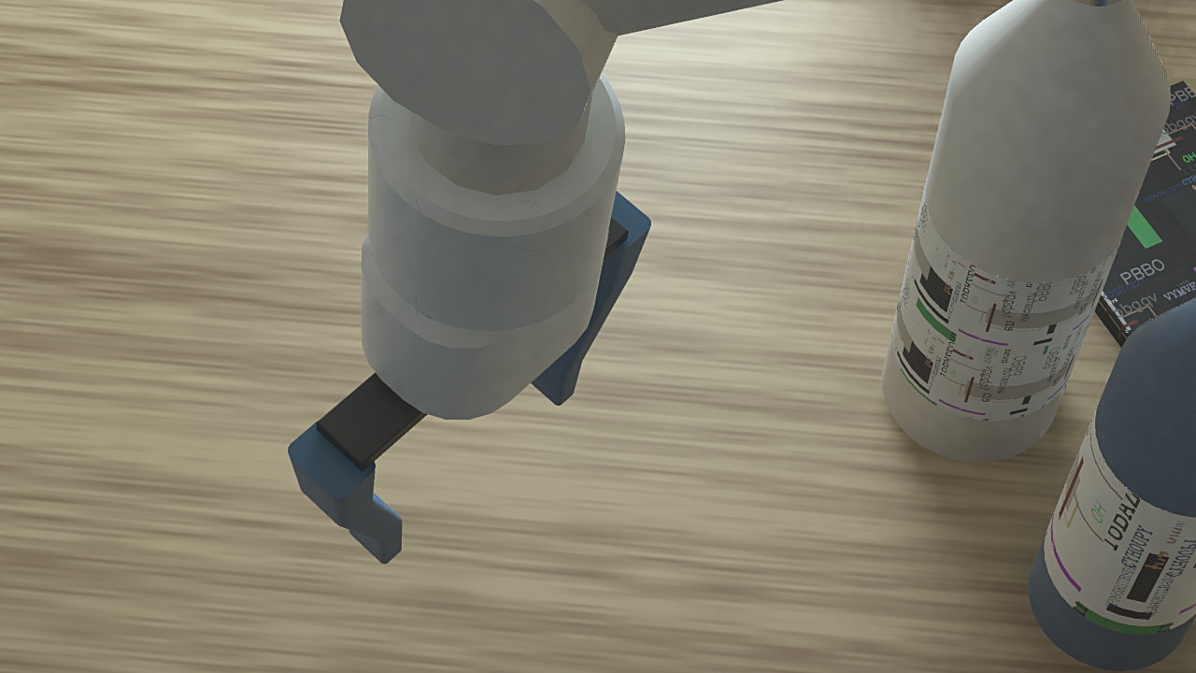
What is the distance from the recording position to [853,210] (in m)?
1.071

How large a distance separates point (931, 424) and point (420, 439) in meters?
0.249

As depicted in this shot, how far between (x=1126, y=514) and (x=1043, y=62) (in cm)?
18.8

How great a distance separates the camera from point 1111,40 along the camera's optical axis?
76.8 centimetres

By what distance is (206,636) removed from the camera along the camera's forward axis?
937mm

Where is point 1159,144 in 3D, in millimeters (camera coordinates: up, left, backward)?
(102, -299, -1078)

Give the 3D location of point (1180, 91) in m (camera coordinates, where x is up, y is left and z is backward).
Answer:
(0.133, -0.316, -1.098)

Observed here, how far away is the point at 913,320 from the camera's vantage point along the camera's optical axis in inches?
36.72

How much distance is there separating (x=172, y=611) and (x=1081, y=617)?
41.6 cm

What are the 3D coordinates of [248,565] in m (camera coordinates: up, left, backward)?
(-0.108, 0.165, -0.956)

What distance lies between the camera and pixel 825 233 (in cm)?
106.3

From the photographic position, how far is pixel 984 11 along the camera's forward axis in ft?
3.765

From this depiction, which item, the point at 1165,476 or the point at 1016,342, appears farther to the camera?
the point at 1016,342

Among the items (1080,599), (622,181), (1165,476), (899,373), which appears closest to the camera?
(1165,476)

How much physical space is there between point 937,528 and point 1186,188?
0.797ft

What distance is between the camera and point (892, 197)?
1.076m

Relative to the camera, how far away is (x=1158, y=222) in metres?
1.050

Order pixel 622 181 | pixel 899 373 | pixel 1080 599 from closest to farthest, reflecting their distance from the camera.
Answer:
pixel 1080 599, pixel 899 373, pixel 622 181

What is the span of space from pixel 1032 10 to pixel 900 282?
0.285 meters

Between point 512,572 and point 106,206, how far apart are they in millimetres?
307

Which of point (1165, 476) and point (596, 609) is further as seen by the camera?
point (596, 609)

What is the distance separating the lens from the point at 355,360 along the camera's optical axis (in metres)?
1.019
